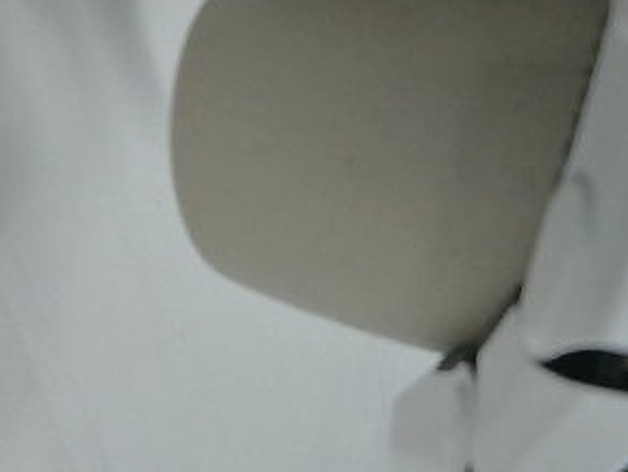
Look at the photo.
Camera-to-spot at x=33, y=253 range (m)? Format: JSON
Answer:
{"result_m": 0.271}
please estimate depth for the spot at x=457, y=242
Give it in m. Format: JSON
Answer:
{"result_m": 0.124}
Does the spot at x=622, y=20 appear closer to the camera than the spot at x=307, y=192 in this picture? Format: JSON
Answer:
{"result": true}
Say the depth of the spot at x=337, y=240. Give it in m. Format: JSON
Answer:
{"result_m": 0.132}
Tell me the distance between the camera and the spot at x=94, y=157. Give it in m. Format: JSON
Answer:
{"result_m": 0.295}
please estimate depth for the spot at x=135, y=75
Give it in m. Format: JSON
Answer:
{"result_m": 0.313}
